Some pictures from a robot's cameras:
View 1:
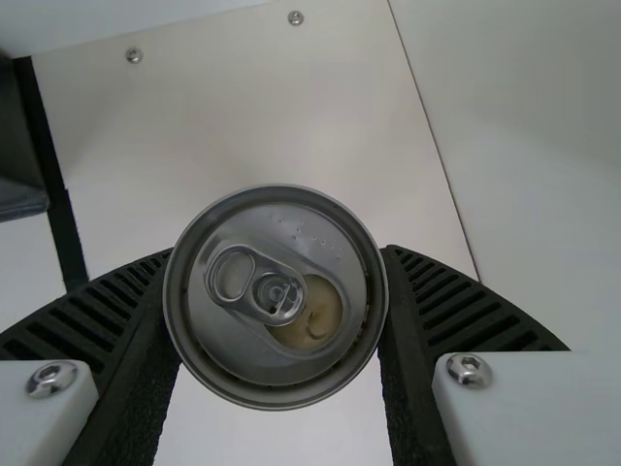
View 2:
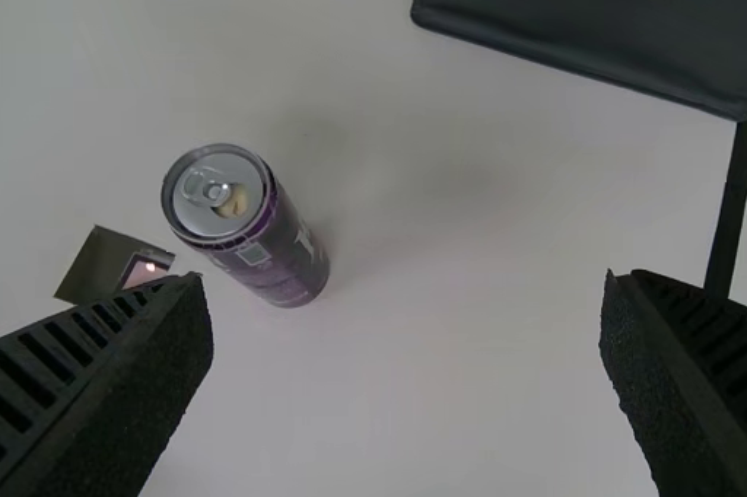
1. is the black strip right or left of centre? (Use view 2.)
Right.
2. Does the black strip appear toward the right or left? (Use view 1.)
Left.
